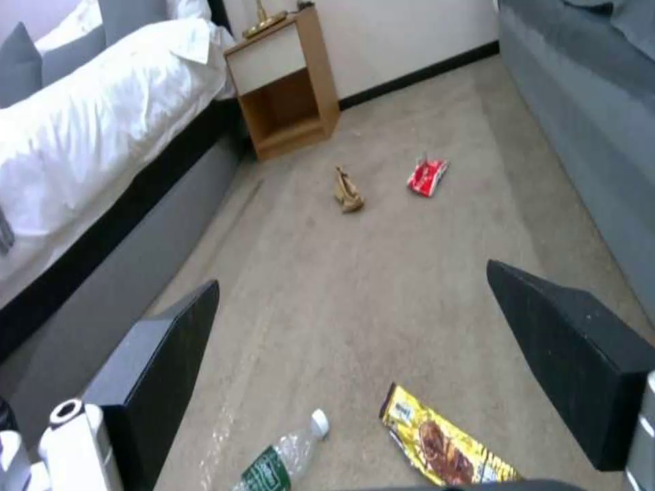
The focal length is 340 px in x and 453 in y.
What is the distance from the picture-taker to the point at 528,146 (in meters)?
0.95

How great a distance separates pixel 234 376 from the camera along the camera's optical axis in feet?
2.47

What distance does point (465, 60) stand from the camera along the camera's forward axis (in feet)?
5.43

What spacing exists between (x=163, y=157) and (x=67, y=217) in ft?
1.54

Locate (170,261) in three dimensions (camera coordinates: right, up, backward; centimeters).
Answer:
(-56.2, -4.3, -120.5)

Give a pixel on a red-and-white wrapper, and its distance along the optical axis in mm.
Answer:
[427,176], 1009 mm

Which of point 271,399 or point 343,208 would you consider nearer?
point 271,399

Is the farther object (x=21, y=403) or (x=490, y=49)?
(x=490, y=49)

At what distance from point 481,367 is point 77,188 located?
3.332 feet

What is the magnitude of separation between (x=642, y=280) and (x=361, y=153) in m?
0.98

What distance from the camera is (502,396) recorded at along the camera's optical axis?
0.51 m

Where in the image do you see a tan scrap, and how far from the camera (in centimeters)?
(347, 191), 109.7 centimeters

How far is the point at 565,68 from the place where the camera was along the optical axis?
64.4cm

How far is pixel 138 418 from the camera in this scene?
0.07 metres

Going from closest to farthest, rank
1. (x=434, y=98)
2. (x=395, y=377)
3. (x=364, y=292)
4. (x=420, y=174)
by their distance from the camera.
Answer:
(x=395, y=377)
(x=364, y=292)
(x=420, y=174)
(x=434, y=98)

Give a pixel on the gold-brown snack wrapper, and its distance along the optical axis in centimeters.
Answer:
(444, 446), 48.0 centimeters

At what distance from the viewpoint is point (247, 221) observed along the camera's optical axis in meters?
1.31

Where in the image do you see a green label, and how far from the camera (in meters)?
(275, 459), 0.501 meters

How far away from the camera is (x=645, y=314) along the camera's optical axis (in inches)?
20.13

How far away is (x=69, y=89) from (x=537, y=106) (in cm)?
133.8

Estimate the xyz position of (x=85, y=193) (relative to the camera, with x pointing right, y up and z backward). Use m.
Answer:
(-0.659, 0.107, -0.911)
